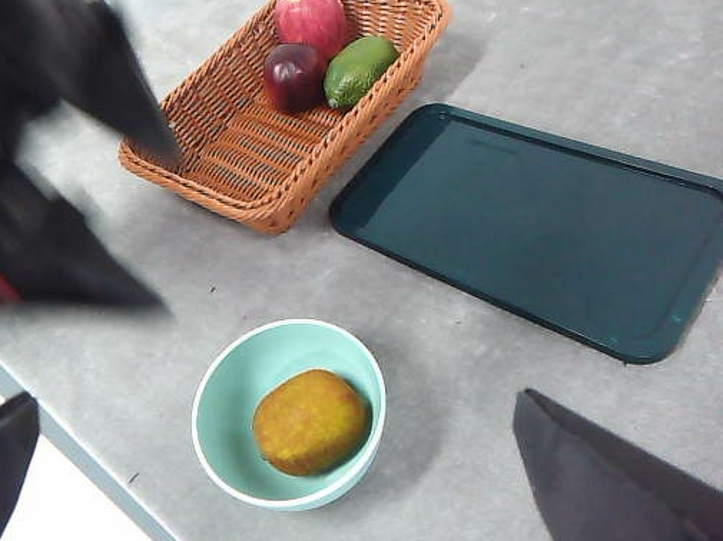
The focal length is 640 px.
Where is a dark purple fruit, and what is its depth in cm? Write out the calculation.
Pixel: (295, 73)
Edges: (295, 43), (295, 113)
Apparent size = 113 - 43 = 70 px
Physical size ≈ 6.3 cm
Distance from the camera = focal length · physical size / apparent size = 640 · 6.3 / 70 = 57.6 cm
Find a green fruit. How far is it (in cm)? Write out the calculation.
Pixel: (358, 70)
Edges: (327, 99), (387, 38)
Apparent size = √((387 - 327)² + (99 - 38)²) = 86 px
Physical size ≈ 7.5 cm
Distance from the camera = focal length · physical size / apparent size = 640 · 7.5 / 86 = 55.8 cm
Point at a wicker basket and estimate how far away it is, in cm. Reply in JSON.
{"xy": [236, 158], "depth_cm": 60.8}
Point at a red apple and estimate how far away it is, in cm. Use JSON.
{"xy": [309, 19], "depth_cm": 60.4}
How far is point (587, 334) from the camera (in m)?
0.42
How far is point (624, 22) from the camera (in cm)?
59.1
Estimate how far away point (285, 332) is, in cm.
42.8
